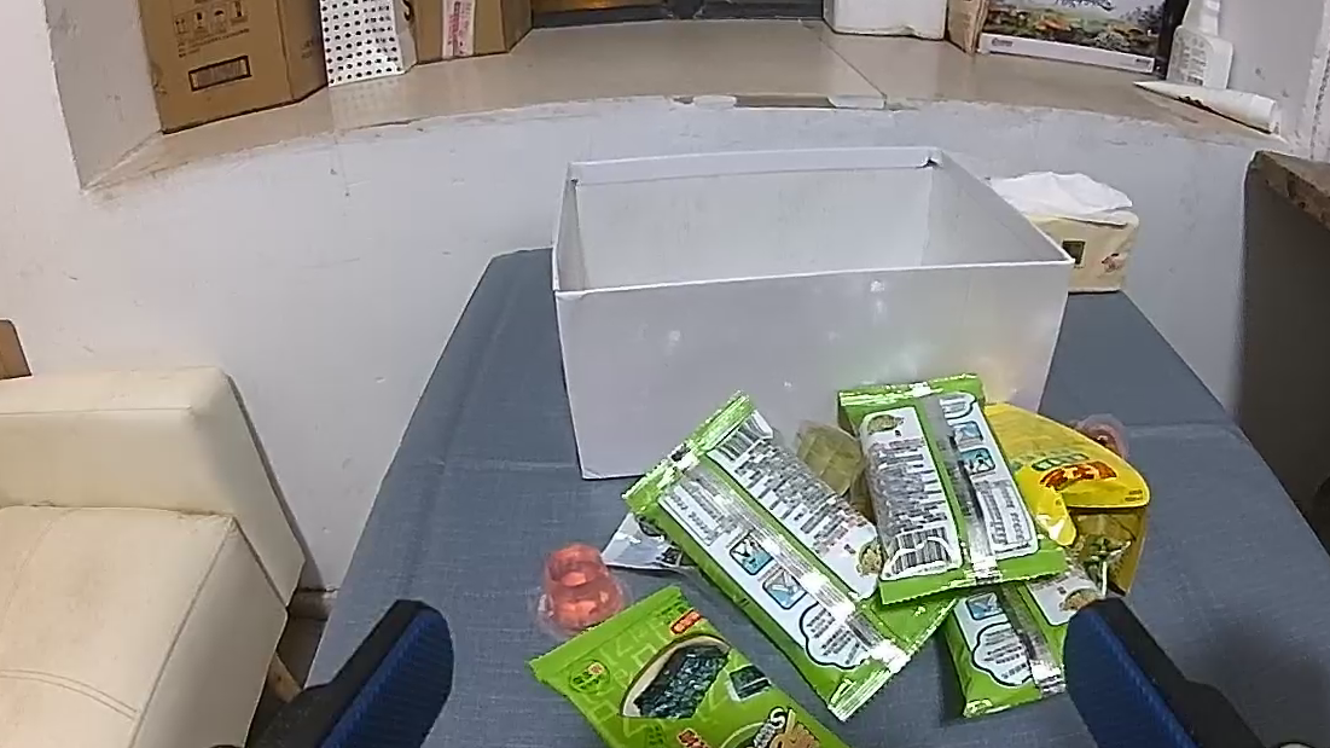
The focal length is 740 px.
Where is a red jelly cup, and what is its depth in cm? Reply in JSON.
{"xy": [576, 587], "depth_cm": 32.3}
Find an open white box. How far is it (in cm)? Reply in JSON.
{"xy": [803, 328], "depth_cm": 38.2}
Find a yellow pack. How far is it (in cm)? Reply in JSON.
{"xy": [1075, 485], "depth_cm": 34.3}
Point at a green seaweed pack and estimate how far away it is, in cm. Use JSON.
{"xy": [713, 744], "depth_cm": 27.3}
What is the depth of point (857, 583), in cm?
31.9
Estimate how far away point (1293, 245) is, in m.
0.790
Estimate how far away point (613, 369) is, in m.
0.375
